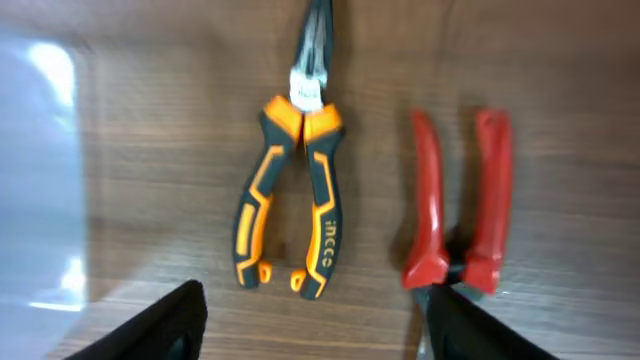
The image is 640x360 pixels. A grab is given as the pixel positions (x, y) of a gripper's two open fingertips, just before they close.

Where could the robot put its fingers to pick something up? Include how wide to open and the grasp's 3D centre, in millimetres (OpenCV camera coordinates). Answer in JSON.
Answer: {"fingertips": [[394, 217], [516, 220]], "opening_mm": 66, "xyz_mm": [74, 22, 174]}

